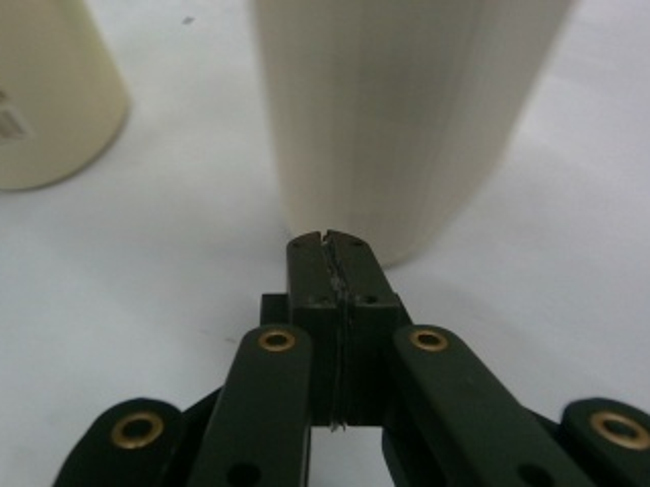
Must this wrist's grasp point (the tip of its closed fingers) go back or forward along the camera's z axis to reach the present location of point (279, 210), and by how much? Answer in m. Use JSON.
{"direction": "forward", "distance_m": 0.049}

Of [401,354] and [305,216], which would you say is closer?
[401,354]

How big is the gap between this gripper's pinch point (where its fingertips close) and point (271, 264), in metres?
0.041

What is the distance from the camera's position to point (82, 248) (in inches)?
6.08

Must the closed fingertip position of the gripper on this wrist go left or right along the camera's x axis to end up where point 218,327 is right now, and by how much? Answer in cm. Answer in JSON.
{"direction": "left", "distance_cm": 3.3}

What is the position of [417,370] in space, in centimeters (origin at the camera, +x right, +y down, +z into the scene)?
(1.3, 1.8, 6.5)

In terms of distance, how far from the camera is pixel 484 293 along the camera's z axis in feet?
0.475

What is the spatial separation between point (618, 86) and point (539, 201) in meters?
0.072

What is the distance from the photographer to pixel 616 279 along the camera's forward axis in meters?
0.147

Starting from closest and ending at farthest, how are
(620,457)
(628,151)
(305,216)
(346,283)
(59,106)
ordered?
1. (620,457)
2. (346,283)
3. (305,216)
4. (59,106)
5. (628,151)

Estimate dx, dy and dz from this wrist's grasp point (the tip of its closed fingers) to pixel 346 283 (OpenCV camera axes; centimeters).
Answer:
(0.5, 0.1, -2.9)

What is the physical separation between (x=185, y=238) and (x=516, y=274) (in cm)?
11.3

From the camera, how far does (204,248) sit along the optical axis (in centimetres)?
15.4

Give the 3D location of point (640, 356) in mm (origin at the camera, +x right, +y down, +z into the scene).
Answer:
(90, 32, 135)

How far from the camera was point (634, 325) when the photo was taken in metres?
0.139

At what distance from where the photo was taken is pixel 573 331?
0.454ft

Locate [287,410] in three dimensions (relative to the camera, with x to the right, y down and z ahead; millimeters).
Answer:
(-5, 22, 57)

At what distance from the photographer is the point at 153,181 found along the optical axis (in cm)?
16.9

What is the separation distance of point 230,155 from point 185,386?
0.091 m

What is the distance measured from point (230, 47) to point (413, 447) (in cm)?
19.9

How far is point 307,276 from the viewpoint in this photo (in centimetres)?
8.5

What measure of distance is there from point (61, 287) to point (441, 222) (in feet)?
0.432

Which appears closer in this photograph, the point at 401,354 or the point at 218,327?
the point at 401,354

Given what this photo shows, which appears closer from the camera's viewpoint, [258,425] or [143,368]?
[258,425]

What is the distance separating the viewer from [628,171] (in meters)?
0.168

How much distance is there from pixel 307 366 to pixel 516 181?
0.130 m

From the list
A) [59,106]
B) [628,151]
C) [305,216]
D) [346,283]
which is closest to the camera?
[346,283]
